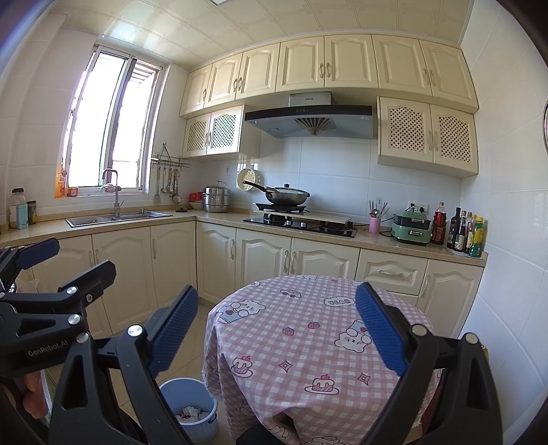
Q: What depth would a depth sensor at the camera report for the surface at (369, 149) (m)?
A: 1.50
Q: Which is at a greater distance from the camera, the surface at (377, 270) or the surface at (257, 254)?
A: surface at (257, 254)
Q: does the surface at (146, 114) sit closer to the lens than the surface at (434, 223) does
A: nope
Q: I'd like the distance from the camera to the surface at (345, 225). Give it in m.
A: 1.41
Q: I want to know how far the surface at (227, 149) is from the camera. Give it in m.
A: 1.72
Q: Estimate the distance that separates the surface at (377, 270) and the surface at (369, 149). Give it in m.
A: 0.99
